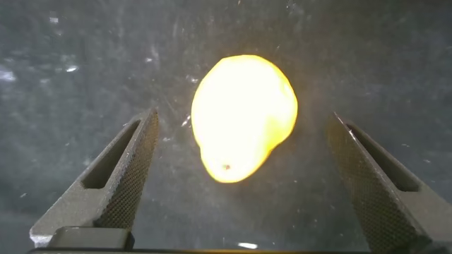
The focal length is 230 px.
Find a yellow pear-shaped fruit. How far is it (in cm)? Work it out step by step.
Location: (245, 105)
Edges: (201, 81), (272, 148)
Size in pixels = sqrt((272 - 201)^2 + (148 - 81)^2) = 98 px
Physical size: about 5.8 cm
Depth = focal length * physical size / size in pixels = 230 * 5.8 / 98 = 13.6 cm
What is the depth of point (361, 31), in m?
0.15
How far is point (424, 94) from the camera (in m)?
0.17
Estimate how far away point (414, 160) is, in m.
0.19
